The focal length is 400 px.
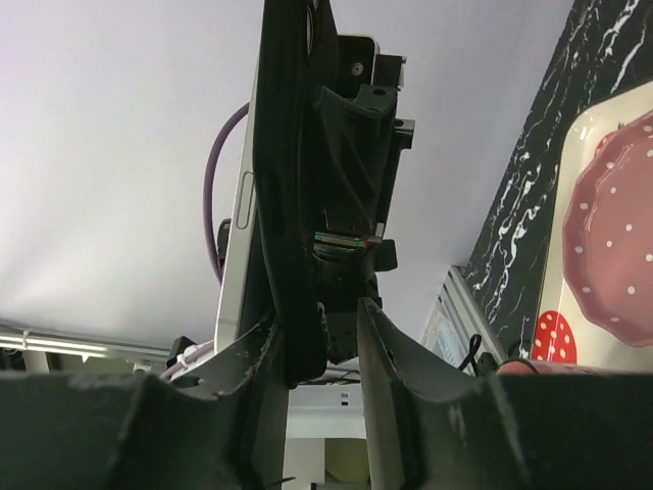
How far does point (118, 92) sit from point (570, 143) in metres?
0.61

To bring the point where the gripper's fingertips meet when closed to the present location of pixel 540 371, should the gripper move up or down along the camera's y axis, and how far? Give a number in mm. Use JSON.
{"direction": "down", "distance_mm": 70}

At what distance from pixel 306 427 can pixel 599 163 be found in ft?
1.35

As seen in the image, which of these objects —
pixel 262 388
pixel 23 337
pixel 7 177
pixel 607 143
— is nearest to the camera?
pixel 262 388

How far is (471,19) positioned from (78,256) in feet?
2.50

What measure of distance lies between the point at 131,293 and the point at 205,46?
0.48 metres

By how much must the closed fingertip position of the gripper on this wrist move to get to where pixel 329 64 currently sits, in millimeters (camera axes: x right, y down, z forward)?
(1, -103, 31)

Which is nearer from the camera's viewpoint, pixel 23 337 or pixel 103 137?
pixel 103 137

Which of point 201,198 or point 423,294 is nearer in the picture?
point 201,198

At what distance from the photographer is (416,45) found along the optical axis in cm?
55.8

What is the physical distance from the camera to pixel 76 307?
2.597 feet

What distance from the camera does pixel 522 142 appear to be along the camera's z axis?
22.28 inches

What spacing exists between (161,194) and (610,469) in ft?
2.35

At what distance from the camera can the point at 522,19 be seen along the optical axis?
537mm

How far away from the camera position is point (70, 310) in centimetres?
79.6

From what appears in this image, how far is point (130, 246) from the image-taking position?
721mm

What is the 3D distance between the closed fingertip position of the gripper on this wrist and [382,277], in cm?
62.5

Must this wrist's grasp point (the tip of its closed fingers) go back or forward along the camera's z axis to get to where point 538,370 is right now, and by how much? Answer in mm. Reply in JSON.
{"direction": "forward", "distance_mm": 140}

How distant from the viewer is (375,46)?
0.869 feet

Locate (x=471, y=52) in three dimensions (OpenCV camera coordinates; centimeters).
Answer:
(20.0, -27.8, 56.0)

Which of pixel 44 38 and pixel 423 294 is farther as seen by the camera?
pixel 423 294

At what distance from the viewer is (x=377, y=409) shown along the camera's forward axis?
0.09 meters

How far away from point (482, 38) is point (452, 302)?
16.64 inches

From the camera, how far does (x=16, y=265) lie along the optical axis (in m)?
0.74

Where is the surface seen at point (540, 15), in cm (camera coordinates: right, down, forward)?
(28.4, -31.6, 53.4)

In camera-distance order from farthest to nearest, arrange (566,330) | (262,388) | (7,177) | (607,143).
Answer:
1. (7,177)
2. (566,330)
3. (607,143)
4. (262,388)

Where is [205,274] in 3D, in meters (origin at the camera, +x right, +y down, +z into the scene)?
(-0.233, 0.046, 0.745)
